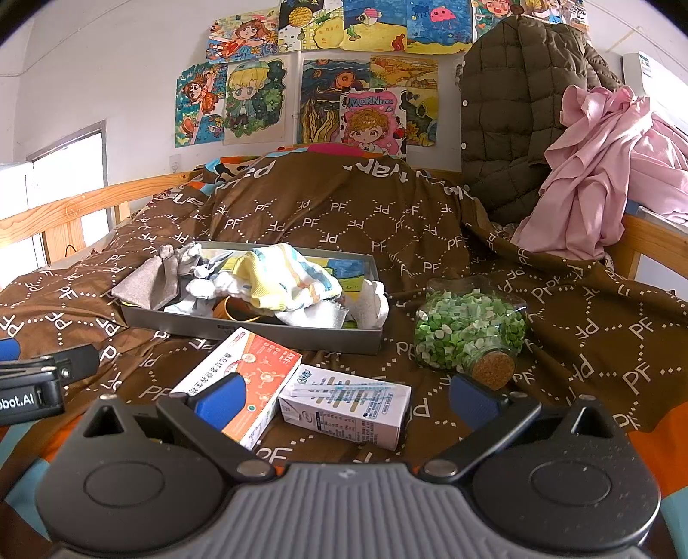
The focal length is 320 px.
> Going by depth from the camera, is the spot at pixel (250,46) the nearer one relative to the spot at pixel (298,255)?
no
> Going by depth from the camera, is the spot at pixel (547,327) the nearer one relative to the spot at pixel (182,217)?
yes
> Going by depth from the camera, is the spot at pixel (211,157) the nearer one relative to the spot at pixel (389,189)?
no
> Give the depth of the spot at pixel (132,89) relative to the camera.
approx. 102.3 centimeters
